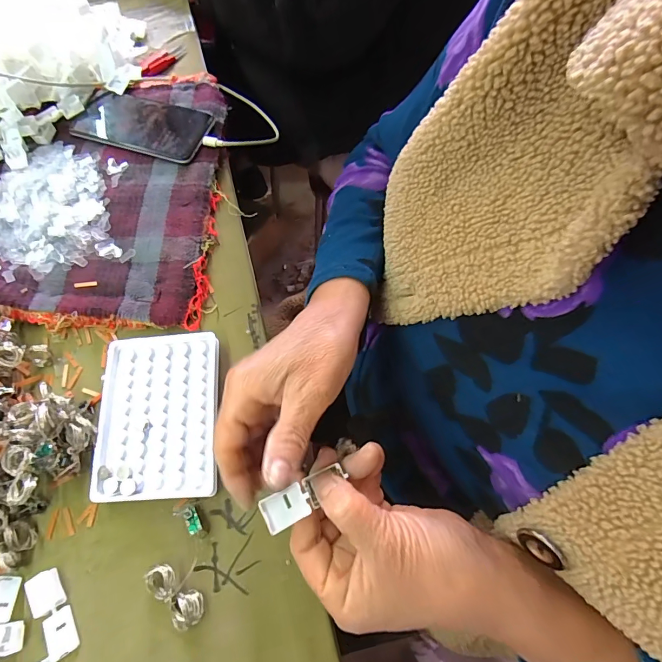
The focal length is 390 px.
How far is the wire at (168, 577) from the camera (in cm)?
27.6
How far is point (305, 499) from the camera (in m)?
0.23
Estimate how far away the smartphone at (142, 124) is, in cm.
45.5
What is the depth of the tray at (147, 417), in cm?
32.1
